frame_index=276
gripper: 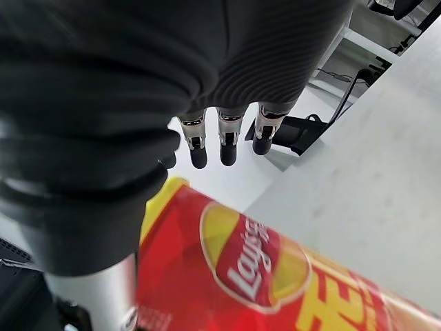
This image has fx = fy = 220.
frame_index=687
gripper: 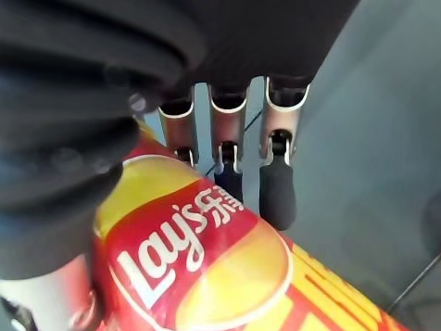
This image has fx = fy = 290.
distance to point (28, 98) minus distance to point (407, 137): -256 millimetres
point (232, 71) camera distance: 85 millimetres
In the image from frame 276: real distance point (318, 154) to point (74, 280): 594 millimetres
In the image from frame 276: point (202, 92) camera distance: 74 millimetres
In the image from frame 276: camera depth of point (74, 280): 65 millimetres
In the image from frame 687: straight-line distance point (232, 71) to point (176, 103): 44 millimetres
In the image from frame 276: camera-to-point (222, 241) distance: 119 millimetres
